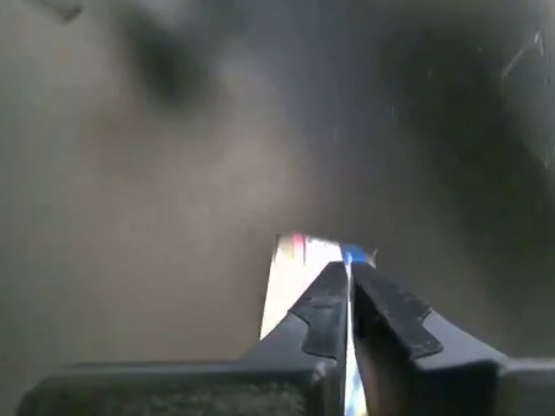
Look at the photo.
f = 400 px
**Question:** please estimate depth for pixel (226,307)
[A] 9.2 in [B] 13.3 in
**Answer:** A

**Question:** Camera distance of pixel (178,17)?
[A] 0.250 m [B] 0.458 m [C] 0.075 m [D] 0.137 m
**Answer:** A

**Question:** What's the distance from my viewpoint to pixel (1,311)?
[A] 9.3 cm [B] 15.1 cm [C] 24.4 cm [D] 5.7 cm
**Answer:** C

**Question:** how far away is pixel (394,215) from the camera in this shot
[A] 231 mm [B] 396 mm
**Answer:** A

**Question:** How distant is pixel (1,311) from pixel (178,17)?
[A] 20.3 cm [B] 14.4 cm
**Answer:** A

